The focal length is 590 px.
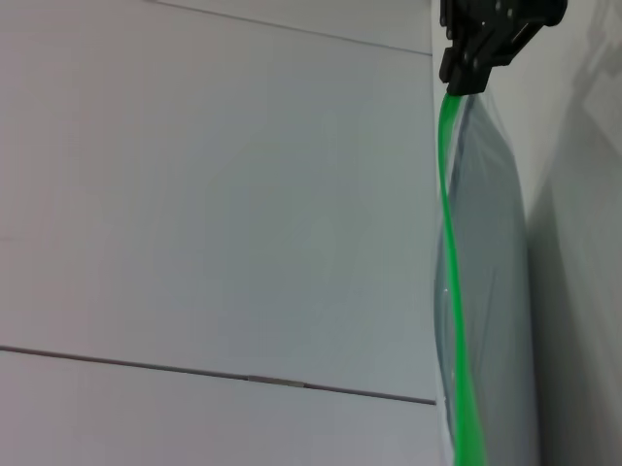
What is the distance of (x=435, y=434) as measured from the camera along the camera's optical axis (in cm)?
45.7

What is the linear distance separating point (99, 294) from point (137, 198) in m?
0.081

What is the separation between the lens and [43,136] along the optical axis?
480mm

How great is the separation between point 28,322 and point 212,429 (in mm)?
158

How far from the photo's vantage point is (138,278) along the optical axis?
0.461m

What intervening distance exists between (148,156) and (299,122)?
13.1 centimetres

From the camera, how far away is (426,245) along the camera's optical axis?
50.0 centimetres

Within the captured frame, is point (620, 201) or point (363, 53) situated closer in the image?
point (620, 201)

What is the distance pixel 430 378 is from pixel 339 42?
30.9 centimetres

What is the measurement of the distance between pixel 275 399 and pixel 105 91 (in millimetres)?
288

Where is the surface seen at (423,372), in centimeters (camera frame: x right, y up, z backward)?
(9.4, -10.9, -47.3)

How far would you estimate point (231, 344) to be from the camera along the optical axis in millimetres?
457

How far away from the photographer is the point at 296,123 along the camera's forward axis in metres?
0.515

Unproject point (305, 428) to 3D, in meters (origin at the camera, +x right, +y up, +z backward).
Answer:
(0.001, -0.145, -0.447)

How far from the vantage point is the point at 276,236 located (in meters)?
0.483

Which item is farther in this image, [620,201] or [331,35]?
[331,35]

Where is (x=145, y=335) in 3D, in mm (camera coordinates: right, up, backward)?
(-121, -76, -451)

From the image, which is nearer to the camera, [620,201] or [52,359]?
[620,201]

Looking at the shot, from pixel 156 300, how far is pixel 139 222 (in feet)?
0.211

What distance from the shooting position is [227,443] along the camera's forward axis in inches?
17.17

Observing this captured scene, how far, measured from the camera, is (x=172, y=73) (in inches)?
20.19
